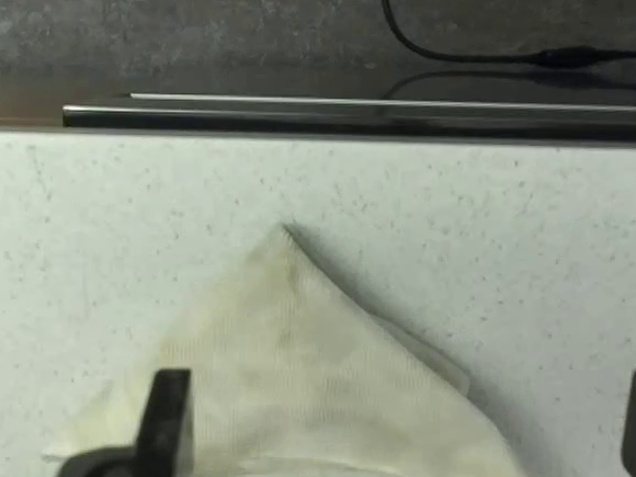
checking depth order, point [228, 182] or point [542, 14] nearer the camera?

Point [228, 182]

depth from camera for point [122, 259]

415mm

Tell me the distance from the camera to point [615, 129].

449mm

How much is the distance from point [542, 14] to point [228, 368]?

953mm

